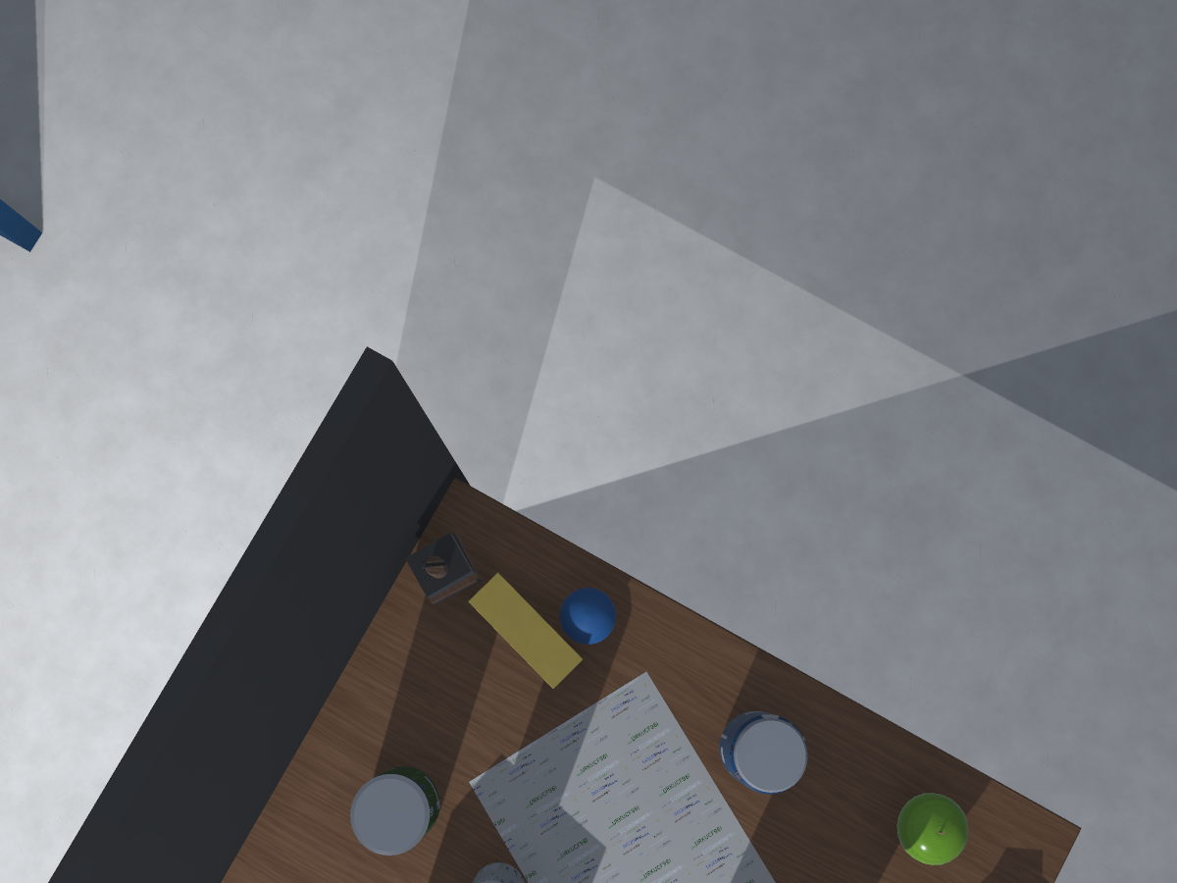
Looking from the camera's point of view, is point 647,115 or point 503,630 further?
point 647,115

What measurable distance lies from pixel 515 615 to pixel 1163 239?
1.325 metres

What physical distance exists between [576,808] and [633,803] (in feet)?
0.188

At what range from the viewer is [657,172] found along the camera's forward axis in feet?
7.442

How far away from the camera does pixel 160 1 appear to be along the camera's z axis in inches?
90.80

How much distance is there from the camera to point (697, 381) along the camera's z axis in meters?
2.220

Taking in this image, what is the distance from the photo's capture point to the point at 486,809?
4.884 ft

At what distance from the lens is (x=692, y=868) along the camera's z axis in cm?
148.1

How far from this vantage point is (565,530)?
2.186 m

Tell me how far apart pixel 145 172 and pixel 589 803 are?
1287 mm

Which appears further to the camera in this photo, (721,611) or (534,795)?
(721,611)

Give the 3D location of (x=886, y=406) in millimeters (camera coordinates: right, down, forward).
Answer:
(444, -52, 2215)

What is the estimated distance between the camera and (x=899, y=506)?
7.195 feet

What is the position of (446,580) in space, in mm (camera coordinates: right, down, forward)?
(-137, 134, 1436)

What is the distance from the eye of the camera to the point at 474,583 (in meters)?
1.500

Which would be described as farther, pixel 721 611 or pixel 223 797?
pixel 721 611

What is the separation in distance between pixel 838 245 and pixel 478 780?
1.105 metres
